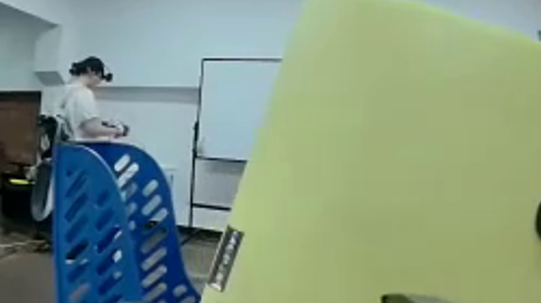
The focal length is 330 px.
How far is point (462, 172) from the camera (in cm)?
13.9
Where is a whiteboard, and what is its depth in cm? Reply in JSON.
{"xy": [236, 87], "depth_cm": 275.0}
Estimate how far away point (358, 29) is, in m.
0.160
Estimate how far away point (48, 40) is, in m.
3.115
